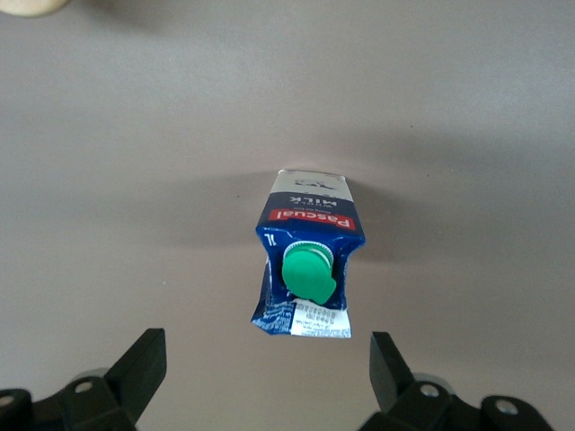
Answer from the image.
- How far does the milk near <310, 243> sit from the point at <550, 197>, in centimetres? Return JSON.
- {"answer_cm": 33.3}
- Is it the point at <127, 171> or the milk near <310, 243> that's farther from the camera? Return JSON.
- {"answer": "point at <127, 171>"}
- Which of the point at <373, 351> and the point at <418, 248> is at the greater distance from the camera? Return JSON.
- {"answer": "point at <418, 248>"}
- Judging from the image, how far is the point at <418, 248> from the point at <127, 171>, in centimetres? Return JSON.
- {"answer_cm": 35.9}
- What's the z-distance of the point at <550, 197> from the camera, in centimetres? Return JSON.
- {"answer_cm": 39.0}
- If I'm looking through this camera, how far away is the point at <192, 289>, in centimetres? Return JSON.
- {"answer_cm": 45.5}
